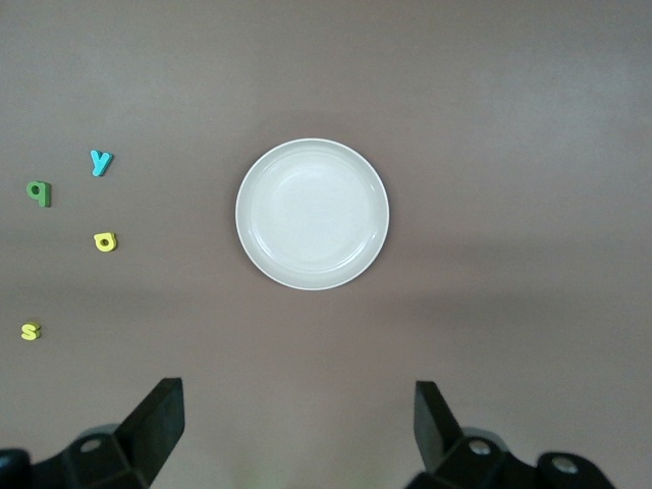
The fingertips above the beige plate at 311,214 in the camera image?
no

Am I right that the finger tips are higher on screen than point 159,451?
yes

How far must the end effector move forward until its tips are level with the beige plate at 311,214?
37.5cm

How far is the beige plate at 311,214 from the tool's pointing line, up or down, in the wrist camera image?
up: 5.9cm

